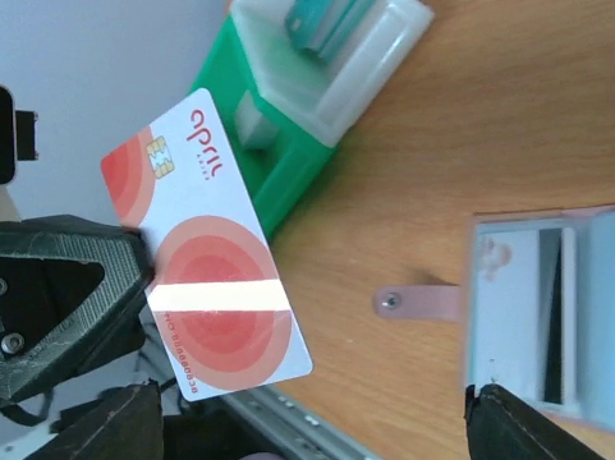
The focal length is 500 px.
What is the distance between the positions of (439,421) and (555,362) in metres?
0.089

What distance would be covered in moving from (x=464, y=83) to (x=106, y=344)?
262mm

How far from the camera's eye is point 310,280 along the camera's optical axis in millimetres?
432

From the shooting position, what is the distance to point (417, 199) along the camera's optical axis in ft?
1.124

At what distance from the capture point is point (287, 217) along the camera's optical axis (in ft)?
1.566

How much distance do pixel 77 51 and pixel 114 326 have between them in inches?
24.00

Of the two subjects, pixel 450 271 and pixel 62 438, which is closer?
pixel 62 438

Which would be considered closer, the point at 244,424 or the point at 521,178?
the point at 521,178

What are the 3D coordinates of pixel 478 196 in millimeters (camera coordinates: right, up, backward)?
(103, 20, -302)

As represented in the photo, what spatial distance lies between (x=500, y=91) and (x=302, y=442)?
0.305 meters

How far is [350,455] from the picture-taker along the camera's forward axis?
1.200 ft

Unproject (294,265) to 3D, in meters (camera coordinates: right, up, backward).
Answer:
(-0.011, -0.032, -0.454)

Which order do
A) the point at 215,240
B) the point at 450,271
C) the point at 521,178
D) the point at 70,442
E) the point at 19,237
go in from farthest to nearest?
the point at 450,271
the point at 521,178
the point at 19,237
the point at 215,240
the point at 70,442

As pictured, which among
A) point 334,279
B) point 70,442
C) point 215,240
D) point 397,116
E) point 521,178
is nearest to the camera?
point 70,442

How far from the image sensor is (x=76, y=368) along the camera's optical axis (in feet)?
0.626

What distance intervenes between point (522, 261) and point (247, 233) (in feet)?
0.583

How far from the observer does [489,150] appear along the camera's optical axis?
11.84 inches

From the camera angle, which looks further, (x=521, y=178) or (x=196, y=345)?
(x=521, y=178)

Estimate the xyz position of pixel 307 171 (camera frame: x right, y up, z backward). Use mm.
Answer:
(0, 47, -409)

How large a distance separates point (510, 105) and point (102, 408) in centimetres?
28.1

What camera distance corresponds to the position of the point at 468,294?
29.4cm

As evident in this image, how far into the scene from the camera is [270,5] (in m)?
0.465

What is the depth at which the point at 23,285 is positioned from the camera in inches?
7.21
